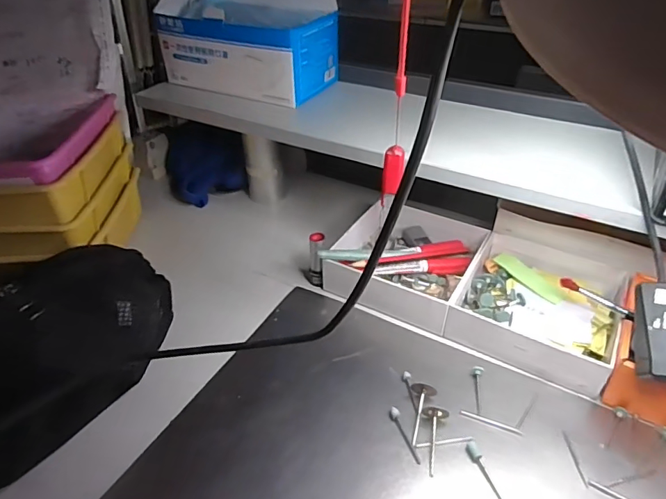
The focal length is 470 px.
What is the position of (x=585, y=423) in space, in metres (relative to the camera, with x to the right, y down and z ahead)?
(0.193, 0.133, 0.361)

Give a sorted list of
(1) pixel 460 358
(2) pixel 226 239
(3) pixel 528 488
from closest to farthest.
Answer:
(3) pixel 528 488
(1) pixel 460 358
(2) pixel 226 239

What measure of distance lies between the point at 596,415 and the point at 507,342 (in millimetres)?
84

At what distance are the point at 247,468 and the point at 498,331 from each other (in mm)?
231

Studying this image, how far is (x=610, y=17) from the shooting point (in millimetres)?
145

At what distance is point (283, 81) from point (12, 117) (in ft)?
0.98

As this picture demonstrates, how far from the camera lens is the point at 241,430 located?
36.3cm

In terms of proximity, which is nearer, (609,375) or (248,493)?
(248,493)

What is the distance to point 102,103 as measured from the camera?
0.50 m

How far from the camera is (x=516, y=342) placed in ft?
1.30

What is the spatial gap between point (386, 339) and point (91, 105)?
0.40 metres

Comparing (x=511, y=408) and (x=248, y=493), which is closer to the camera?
(x=248, y=493)

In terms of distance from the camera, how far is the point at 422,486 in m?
0.33

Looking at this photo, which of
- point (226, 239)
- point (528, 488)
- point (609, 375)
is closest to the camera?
point (528, 488)

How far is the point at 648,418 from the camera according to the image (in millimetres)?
360

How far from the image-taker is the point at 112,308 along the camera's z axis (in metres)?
0.39

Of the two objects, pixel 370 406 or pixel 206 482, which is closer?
pixel 206 482

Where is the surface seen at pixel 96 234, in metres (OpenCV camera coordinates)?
(-0.235, -0.015, 0.469)

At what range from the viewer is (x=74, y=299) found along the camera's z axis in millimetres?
383

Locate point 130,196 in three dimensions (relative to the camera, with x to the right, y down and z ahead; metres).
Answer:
(-0.240, -0.063, 0.559)

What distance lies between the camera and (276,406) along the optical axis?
0.38 m

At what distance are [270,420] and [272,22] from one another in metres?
0.41

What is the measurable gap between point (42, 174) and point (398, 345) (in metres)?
0.34
